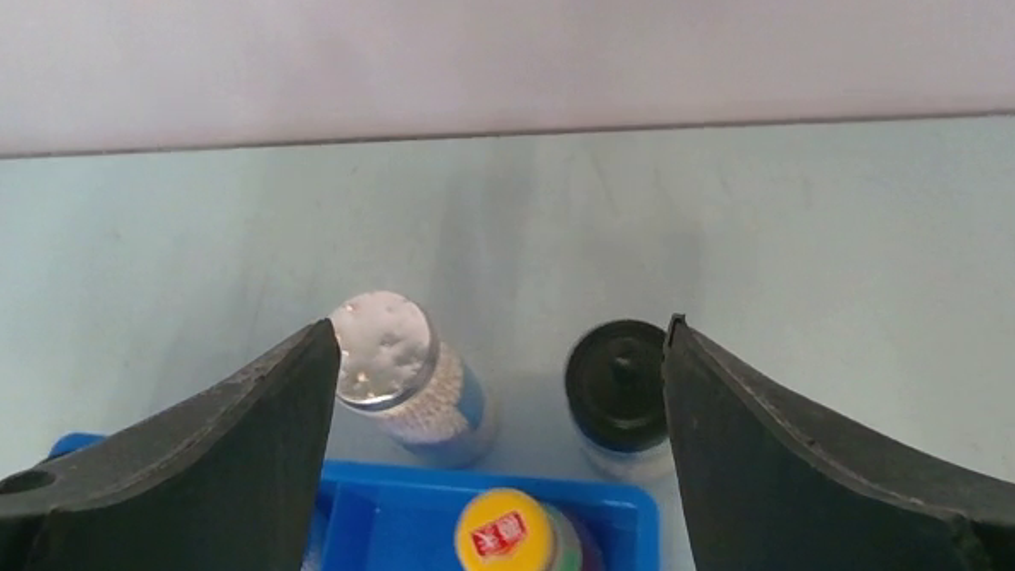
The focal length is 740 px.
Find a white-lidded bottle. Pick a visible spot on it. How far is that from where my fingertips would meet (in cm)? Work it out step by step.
Where the fingertips would meet: at (497, 343), depth ≈ 14.9 cm
White-lidded bottle: at (405, 380), depth ≈ 33.3 cm
Forward = object depth - fingertip depth = 33.3 - 14.9 = 18.4 cm
Right of the fingertips ≈ -4.3 cm
Down from the fingertips ≈ 3.7 cm
Straight-line distance = √(forward² + right² + down²) = √(18.4² + (-4.3)² + 3.7²) = 19.3 cm
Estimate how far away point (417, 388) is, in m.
0.34
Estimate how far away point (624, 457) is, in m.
0.37
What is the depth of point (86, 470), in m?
0.08
